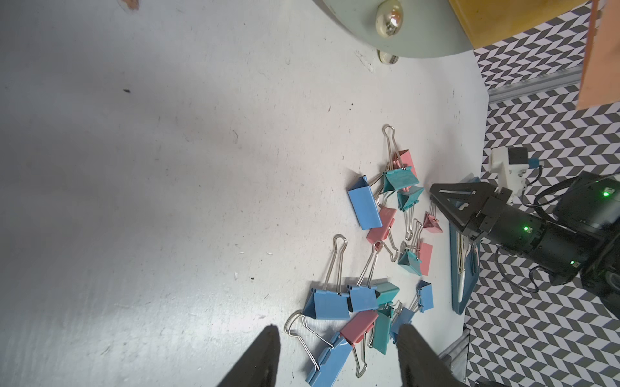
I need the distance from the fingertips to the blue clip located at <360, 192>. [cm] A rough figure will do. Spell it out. sixteen centimetres
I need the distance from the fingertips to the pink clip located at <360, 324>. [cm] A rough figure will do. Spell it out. nineteen centimetres
